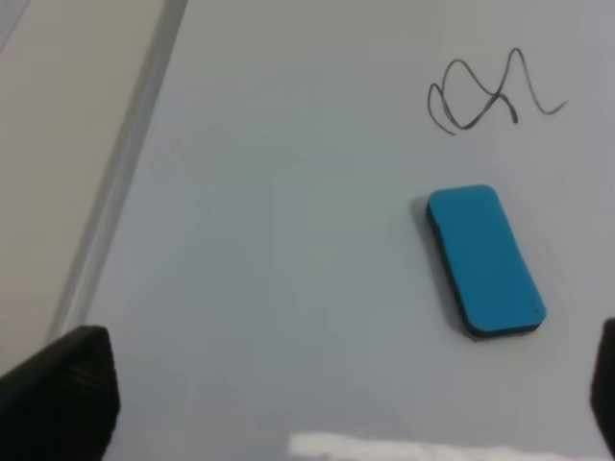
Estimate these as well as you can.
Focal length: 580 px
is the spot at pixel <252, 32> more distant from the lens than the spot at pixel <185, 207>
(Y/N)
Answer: Y
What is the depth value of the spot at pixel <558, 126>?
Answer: 0.410 m
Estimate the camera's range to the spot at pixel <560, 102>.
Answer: 0.421 m
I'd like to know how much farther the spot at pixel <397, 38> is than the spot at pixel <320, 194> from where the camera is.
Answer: 0.072 m
